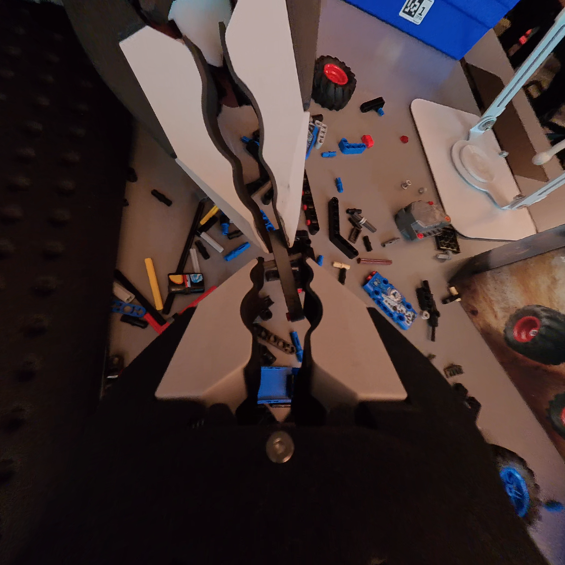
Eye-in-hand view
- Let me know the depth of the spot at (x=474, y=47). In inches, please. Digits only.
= 18.9
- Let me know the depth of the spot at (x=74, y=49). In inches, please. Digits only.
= 7.1
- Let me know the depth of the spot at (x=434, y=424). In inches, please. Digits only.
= 2.3
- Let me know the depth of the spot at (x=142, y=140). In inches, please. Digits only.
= 7.9
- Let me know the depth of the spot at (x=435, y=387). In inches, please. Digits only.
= 2.6
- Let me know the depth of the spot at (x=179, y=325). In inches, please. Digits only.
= 3.3
